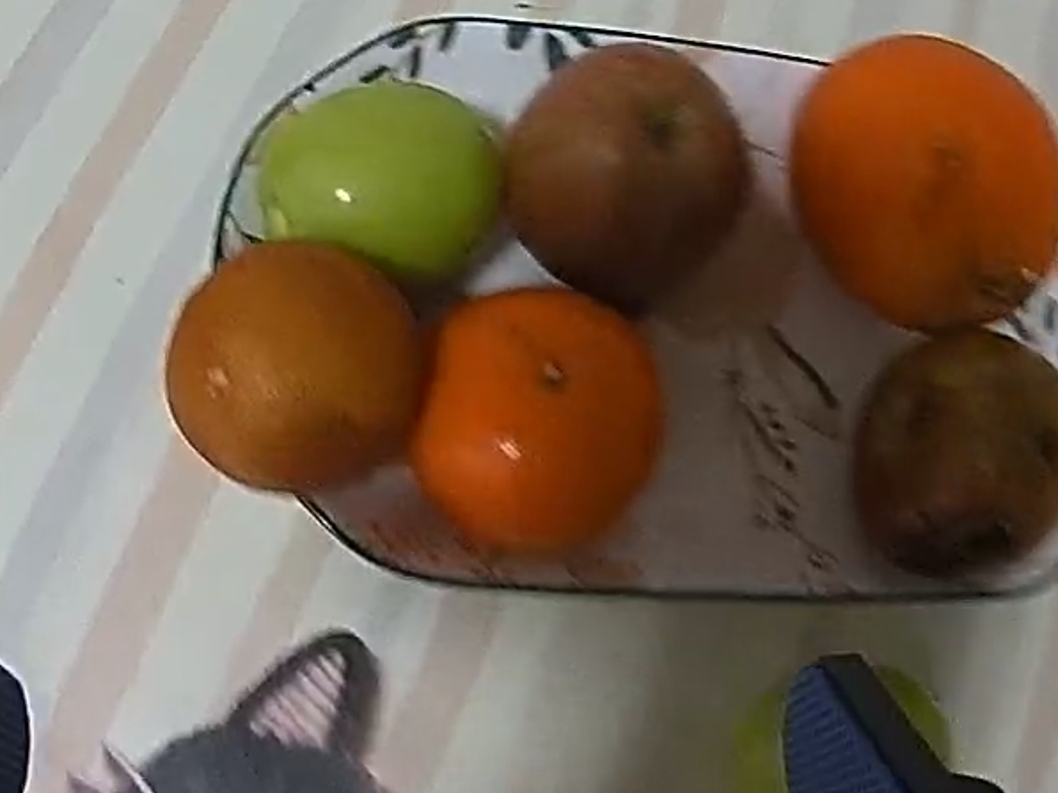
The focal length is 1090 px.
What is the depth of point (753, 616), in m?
0.282
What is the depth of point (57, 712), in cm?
26.5
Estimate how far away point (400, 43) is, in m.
0.296
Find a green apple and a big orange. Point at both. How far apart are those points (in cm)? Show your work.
Green apple: pixel (387, 174), depth ≈ 24.9 cm
Big orange: pixel (535, 437), depth ≈ 23.7 cm
Difference in the image plane ≈ 6.8 cm
Depth difference = 24.9 − 23.7 = 1.2 cm
Straight-line distance = √(difference in the image plane² + depth difference²) = √(6.8² + 1.2²) = 6.9 cm
